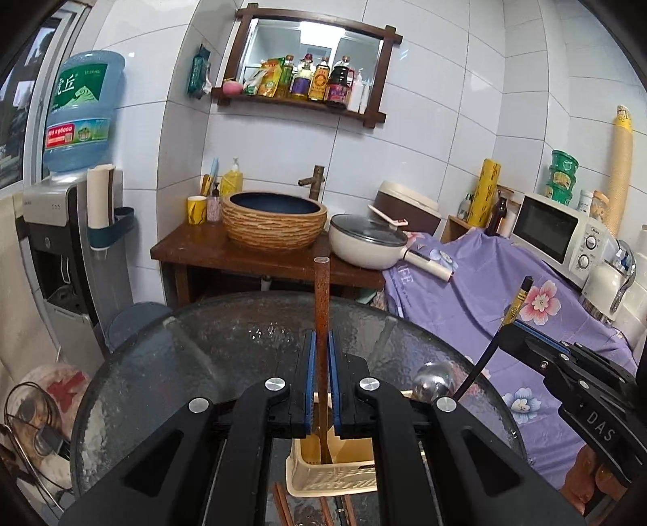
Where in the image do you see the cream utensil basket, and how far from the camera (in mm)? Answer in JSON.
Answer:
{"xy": [336, 474], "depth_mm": 153}

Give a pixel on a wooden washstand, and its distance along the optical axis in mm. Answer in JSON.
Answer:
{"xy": [243, 251], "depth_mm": 784}

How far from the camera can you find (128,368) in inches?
11.80

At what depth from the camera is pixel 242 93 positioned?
31.18 inches

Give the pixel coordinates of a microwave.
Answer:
(558, 231)

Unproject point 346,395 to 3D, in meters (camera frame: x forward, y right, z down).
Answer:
(0.075, 0.008, 0.041)

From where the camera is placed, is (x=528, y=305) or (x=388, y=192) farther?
(x=388, y=192)

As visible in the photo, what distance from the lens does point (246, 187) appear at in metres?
1.056

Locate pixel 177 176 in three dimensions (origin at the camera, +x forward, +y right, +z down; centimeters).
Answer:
(76.6, -54.8, -36.0)

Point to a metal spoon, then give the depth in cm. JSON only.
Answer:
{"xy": [433, 382], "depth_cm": 20.4}

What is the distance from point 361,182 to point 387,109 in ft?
1.283

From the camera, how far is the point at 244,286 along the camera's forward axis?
1.049 meters

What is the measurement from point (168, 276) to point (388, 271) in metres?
0.821

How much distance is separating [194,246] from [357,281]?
0.555m

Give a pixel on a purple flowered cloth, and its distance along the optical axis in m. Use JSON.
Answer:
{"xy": [506, 291], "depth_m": 0.735}

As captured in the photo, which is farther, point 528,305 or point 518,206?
point 518,206

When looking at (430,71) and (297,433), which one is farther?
(430,71)

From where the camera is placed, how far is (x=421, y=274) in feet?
2.607

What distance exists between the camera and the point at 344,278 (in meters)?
0.786

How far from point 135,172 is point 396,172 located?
43.45 inches

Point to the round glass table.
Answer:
[202,364]

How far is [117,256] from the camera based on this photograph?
26.27 inches

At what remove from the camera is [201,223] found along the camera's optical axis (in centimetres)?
93.8
